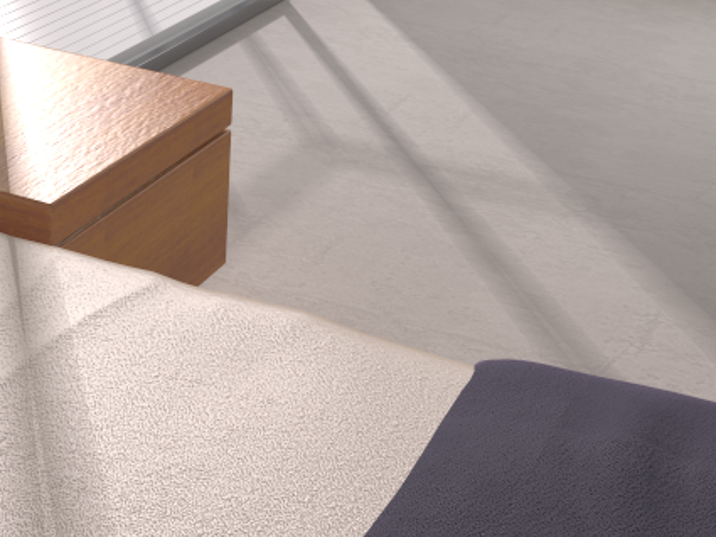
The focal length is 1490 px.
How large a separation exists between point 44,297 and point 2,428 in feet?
1.08

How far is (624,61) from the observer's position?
4.99 meters

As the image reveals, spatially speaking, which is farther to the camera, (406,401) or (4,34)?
(4,34)

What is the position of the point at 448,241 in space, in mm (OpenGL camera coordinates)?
(224, 67, -3669)

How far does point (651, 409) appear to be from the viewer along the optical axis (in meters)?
1.90

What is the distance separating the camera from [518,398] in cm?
195

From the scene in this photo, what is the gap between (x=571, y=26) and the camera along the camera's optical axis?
5300 mm

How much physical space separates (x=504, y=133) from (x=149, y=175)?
1.84 m

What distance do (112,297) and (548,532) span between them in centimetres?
76

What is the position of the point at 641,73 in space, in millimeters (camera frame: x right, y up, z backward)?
(941, 648, -4895)

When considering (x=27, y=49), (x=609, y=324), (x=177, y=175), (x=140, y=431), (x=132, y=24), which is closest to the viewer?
(x=140, y=431)

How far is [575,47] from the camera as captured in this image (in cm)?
508

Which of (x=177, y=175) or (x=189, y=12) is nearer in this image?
(x=177, y=175)

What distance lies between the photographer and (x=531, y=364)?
6.73ft

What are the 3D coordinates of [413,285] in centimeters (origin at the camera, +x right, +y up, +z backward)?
(13, -4, -345)

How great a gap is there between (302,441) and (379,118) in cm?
260

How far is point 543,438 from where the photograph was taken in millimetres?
1844

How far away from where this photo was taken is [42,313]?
2.09m

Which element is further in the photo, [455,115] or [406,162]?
[455,115]

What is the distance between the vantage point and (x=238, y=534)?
1.69 meters

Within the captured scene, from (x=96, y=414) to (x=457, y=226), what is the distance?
77.8 inches

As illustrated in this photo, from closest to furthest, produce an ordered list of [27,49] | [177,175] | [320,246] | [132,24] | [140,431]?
1. [140,431]
2. [177,175]
3. [27,49]
4. [320,246]
5. [132,24]

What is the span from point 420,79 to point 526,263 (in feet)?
4.11
